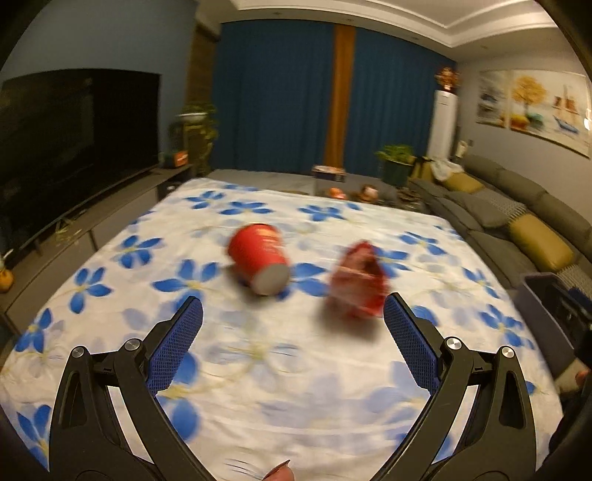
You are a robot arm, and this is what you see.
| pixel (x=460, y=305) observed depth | 26 centimetres |
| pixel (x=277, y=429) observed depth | 13 centimetres |
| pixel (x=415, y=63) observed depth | 221 centimetres |
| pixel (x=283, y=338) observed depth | 22 centimetres |
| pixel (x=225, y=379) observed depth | 17 centimetres |
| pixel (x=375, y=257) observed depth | 24 centimetres |
